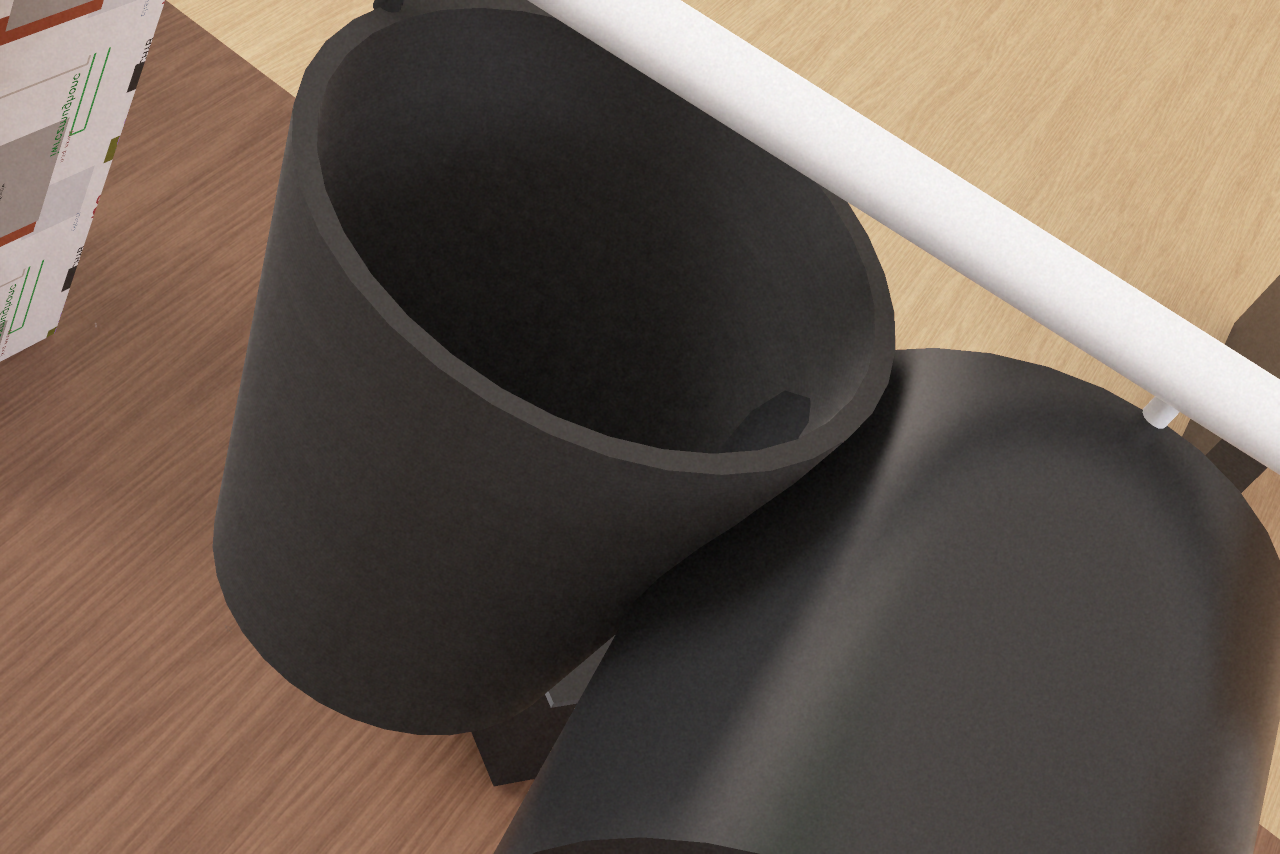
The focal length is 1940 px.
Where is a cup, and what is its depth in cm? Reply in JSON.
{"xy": [563, 296], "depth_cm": 28.8}
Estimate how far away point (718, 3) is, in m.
2.325
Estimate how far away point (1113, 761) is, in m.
0.207
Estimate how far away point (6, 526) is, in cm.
50.7
